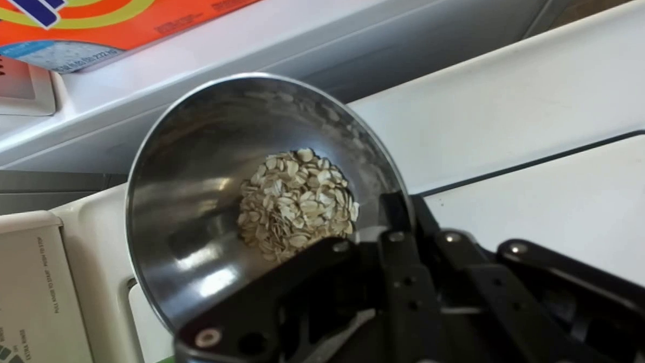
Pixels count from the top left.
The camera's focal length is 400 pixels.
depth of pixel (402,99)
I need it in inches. 11.8
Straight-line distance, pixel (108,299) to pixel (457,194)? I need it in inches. 12.2
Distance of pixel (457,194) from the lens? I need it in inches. 11.4
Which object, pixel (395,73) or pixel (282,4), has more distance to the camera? pixel (395,73)
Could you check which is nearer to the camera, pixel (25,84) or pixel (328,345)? pixel (328,345)
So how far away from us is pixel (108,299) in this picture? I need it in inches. 14.0
